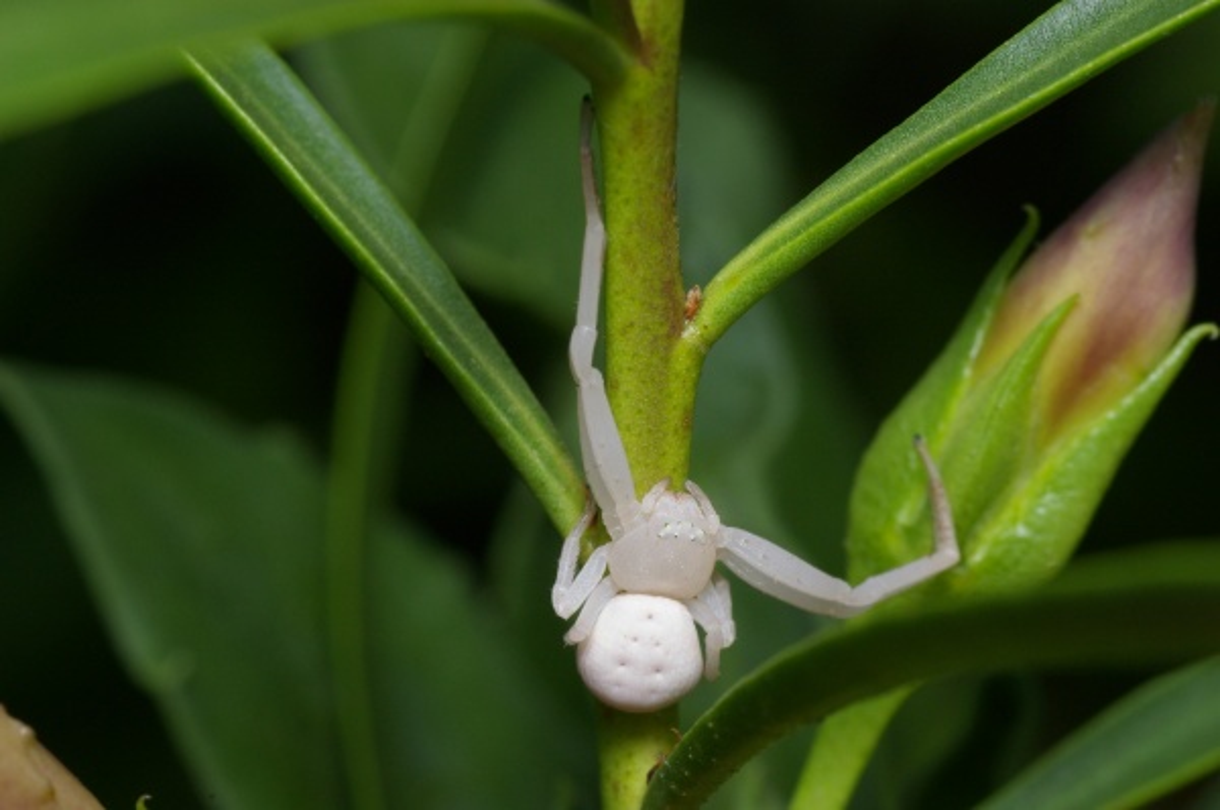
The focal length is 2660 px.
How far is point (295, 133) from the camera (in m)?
0.091
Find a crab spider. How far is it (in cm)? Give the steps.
Location: (678, 544)
Endpoints: (584, 112), (726, 646)
Size in the image = sqrt((726 - 584)^2 + (646 - 112)^2) = 553 px
Actual size: about 2.2 cm
Depth = focal length * actual size / size in the image = 2660 * 2.2 / 553 = 10.6 cm
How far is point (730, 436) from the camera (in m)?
0.136
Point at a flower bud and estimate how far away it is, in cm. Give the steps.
Location: (1044, 381)
Endpoints: (918, 597), (1210, 108)
Size in the image = sqrt((1210 - 918)^2 + (597 - 108)^2) = 570 px
Actual size: about 2.1 cm
Depth = focal length * actual size / size in the image = 2660 * 2.1 / 570 = 9.8 cm
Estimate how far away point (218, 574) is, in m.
0.135
